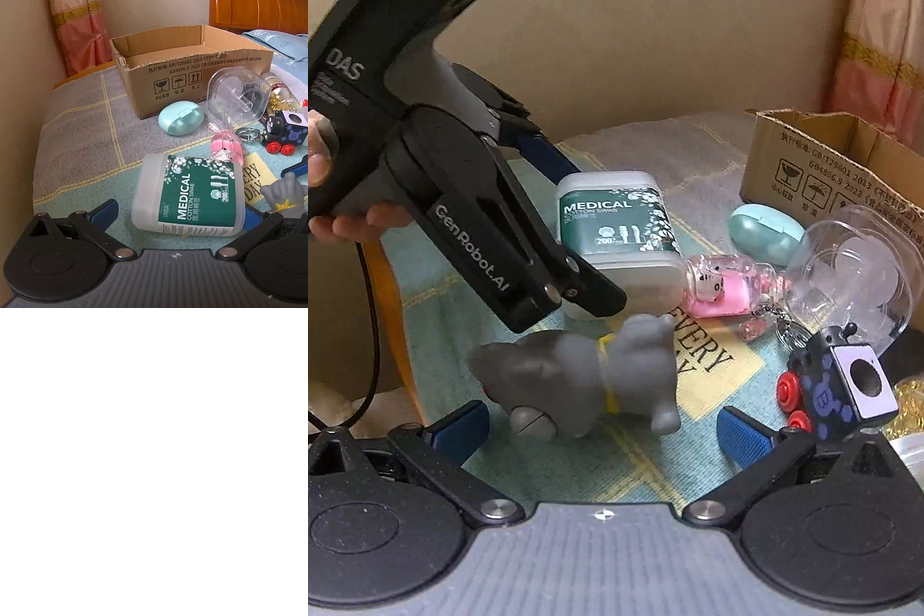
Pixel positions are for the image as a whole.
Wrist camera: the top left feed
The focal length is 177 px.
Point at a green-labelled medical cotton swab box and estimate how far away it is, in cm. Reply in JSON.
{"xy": [190, 196], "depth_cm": 12.3}
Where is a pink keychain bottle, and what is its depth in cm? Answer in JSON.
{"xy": [225, 144], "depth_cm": 17.7}
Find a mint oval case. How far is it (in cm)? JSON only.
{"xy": [180, 117], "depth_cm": 20.7}
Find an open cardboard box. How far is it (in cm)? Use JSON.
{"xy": [192, 68], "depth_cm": 20.5}
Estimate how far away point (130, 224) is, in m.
0.153
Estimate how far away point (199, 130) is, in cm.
22.1
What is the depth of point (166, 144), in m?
0.210
